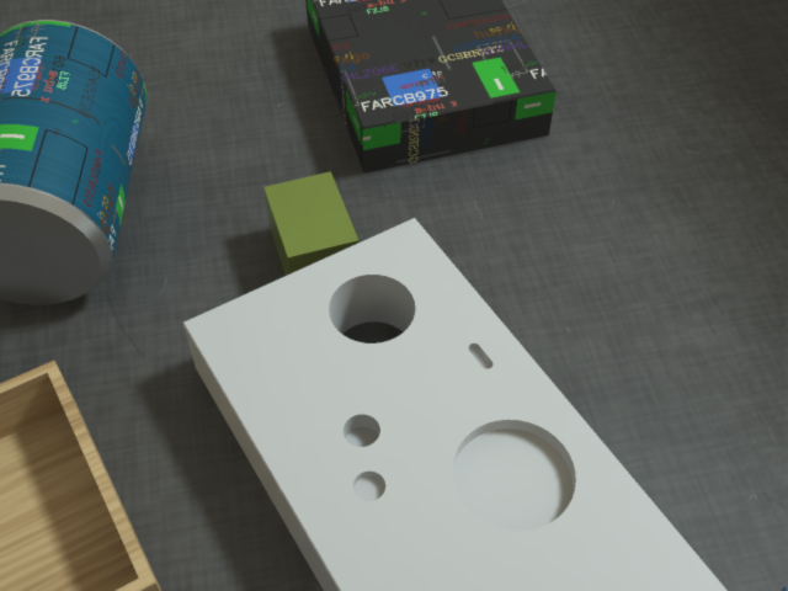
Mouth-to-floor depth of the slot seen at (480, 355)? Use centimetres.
0.3 centimetres.
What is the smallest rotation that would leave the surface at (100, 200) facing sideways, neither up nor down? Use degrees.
22°.
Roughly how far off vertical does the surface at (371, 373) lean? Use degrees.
90°.
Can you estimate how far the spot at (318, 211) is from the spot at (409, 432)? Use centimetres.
11.9 centimetres.
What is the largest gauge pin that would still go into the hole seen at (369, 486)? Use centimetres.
1.1 centimetres.
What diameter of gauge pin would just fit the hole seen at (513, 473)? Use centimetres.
4.3 centimetres.
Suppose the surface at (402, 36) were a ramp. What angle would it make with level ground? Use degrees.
0°.
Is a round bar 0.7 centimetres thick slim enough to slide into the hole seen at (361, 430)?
Yes.
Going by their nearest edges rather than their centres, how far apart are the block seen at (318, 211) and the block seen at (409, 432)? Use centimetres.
0.4 centimetres.
